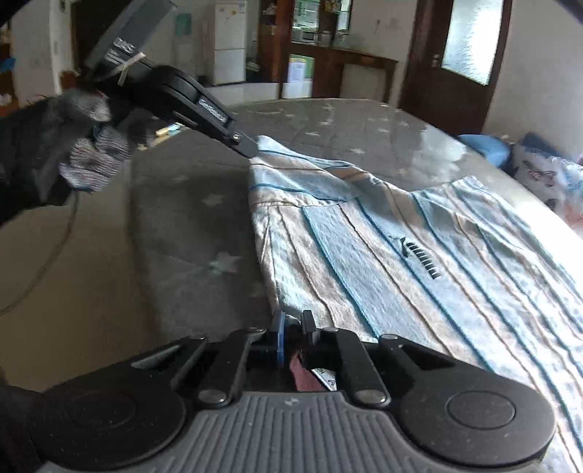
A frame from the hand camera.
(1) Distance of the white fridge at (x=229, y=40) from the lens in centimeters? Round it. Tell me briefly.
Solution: It's roughly 295 centimetres from the lens.
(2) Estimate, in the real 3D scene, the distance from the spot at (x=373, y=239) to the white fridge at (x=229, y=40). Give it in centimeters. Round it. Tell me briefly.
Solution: approx 419 centimetres
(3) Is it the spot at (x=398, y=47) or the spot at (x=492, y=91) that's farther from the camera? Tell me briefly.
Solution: That's the spot at (x=398, y=47).
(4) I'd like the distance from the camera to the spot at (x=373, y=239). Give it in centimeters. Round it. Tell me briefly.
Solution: 24 centimetres.
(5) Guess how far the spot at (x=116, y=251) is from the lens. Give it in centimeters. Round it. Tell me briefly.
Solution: Maybe 21 centimetres.
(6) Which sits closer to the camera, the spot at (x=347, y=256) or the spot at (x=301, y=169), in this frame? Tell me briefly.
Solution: The spot at (x=347, y=256) is in front.
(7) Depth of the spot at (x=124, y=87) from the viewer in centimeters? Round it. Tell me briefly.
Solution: I'd say 14 centimetres.
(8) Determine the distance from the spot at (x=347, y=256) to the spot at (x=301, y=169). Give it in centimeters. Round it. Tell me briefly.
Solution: It's about 13 centimetres.
